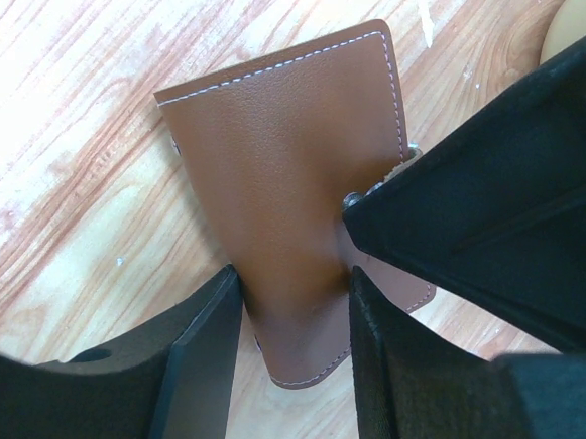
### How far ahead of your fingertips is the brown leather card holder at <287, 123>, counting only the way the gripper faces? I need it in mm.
About 16 mm, forward only.

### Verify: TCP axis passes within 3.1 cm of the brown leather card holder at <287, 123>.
No.

